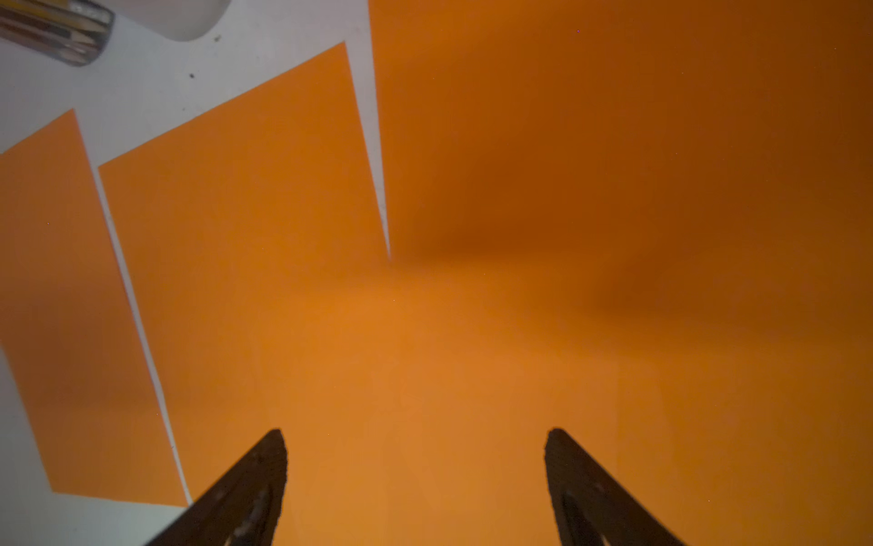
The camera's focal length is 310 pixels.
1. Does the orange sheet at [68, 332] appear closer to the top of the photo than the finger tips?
yes
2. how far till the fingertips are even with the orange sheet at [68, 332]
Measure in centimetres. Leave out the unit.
15.5
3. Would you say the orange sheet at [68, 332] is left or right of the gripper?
left
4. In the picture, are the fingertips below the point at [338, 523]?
no
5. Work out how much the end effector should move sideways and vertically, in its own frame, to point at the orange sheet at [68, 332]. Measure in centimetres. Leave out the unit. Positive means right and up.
(-31.6, -7.8)
